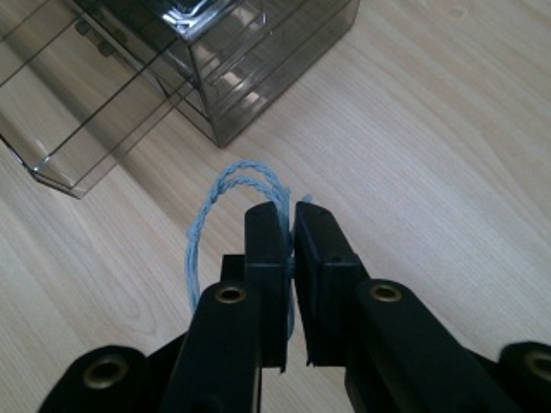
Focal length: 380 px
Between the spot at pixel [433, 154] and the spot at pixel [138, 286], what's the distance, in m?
0.204 m
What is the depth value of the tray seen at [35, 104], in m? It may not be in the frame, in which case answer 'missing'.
0.257 m
